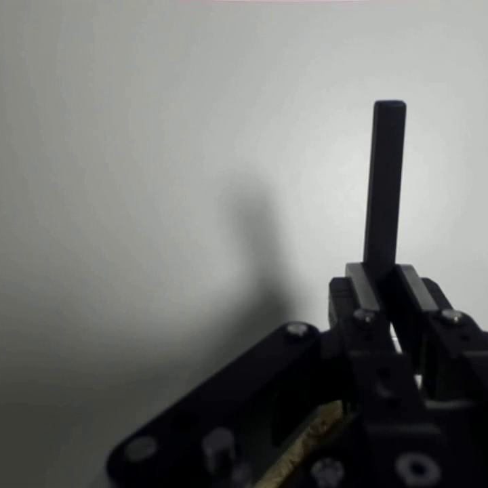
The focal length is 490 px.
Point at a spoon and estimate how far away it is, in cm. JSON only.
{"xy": [385, 179], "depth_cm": 16.1}
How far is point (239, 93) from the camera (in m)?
0.239
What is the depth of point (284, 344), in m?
0.115
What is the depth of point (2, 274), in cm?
21.8
